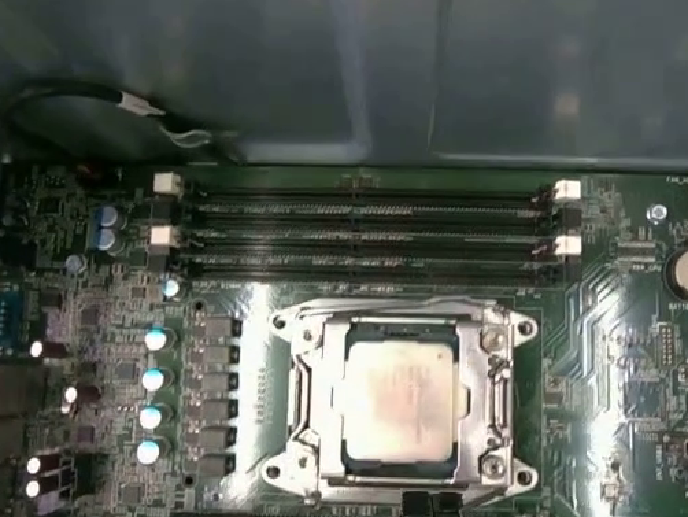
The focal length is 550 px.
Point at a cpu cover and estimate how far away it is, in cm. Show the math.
Position in the image: (499, 386)
Endpoints: (394, 301), (394, 503)
Size in the image = 503 - 301 = 202 px
Physical size ≈ 7.5 cm
Depth = focal length · physical size / size in the image = 550 · 7.5 / 202 = 20.4 cm
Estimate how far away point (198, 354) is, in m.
0.207
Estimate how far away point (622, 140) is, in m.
0.192
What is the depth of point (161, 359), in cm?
20.8
